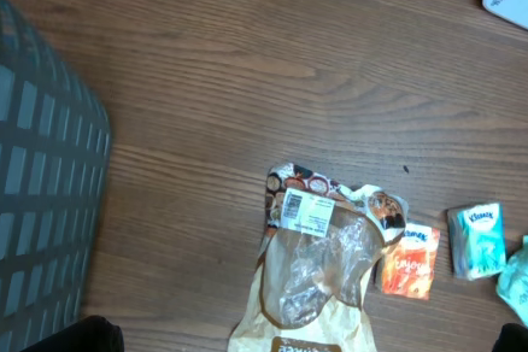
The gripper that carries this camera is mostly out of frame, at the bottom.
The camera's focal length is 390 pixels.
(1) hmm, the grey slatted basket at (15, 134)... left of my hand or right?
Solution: left
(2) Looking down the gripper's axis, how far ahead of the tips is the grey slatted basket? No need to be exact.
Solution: 13 centimeters
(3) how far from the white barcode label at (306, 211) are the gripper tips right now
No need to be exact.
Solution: 28 centimeters
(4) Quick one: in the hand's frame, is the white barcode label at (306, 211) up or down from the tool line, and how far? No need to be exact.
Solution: 10 centimeters down
